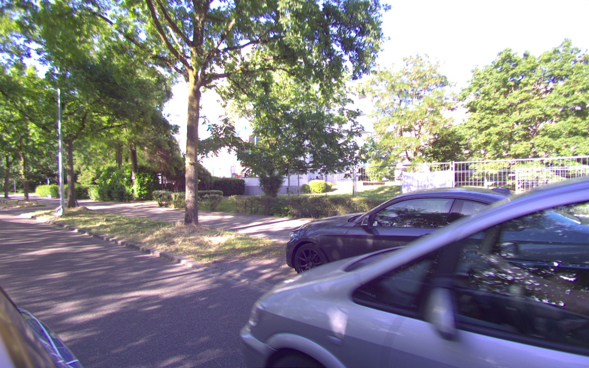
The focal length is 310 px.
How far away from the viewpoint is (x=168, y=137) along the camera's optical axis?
2497cm

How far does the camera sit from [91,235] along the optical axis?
9969mm

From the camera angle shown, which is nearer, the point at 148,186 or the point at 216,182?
the point at 148,186

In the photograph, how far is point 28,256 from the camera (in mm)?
6856

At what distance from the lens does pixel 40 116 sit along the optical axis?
56.9 feet

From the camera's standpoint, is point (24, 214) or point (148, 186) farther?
point (148, 186)

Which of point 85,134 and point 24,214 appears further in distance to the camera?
point 24,214

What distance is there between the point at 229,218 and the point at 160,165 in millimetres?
14215

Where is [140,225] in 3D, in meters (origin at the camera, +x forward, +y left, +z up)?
(11.70, 5.73, -1.57)

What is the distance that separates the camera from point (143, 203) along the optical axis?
24.1m

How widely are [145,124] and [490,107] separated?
2355cm

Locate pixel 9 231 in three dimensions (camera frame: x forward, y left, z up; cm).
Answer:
(1116, 1023, -173)

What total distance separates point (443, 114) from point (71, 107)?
968 inches

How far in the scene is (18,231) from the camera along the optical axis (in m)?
11.3

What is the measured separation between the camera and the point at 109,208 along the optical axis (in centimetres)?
2057

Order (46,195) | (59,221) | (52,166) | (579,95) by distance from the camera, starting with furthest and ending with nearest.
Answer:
(52,166)
(46,195)
(579,95)
(59,221)

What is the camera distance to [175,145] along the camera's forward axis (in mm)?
25364

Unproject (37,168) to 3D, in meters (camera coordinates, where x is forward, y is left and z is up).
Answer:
(64.06, 52.75, 3.02)

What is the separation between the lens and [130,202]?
24.3m

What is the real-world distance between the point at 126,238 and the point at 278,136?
9891 millimetres

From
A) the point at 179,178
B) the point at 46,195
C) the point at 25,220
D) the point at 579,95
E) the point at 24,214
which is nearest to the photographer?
the point at 25,220

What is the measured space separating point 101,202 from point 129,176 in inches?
210

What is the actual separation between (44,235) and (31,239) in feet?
3.26
